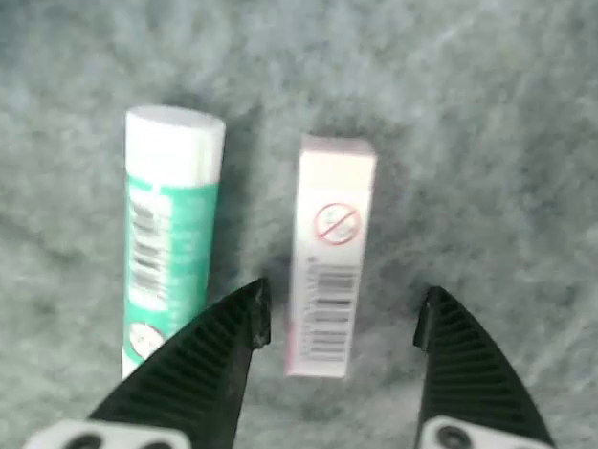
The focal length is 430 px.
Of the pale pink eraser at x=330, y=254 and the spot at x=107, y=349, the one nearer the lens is the pale pink eraser at x=330, y=254.
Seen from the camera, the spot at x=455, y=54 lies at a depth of 9 cm.
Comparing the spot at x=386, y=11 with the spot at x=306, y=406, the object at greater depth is the spot at x=306, y=406.
